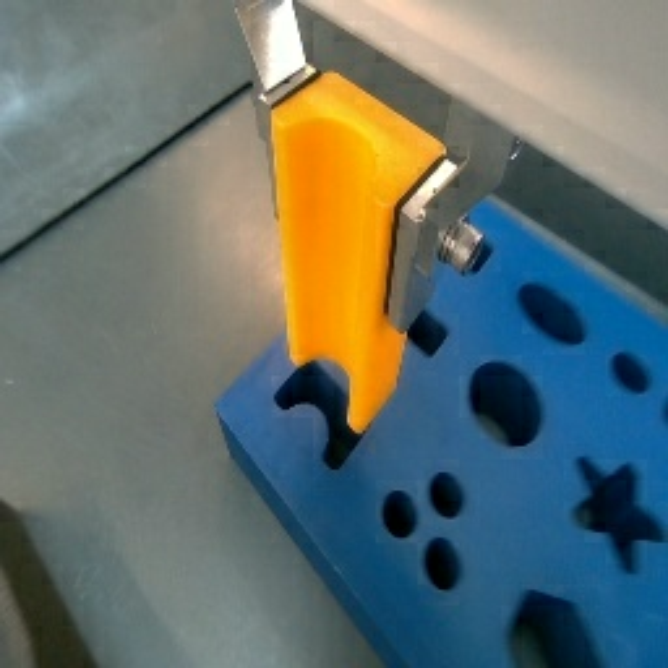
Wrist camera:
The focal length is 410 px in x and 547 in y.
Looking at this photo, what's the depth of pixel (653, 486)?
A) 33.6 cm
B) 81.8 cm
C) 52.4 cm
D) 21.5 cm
D)
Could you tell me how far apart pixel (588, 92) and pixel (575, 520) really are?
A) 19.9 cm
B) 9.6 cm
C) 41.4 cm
A)
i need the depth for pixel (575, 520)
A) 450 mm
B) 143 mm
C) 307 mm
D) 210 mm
D)
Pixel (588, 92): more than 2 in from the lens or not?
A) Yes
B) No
A)
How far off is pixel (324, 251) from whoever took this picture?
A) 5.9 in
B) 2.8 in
A)
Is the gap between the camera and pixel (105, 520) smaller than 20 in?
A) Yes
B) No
A)
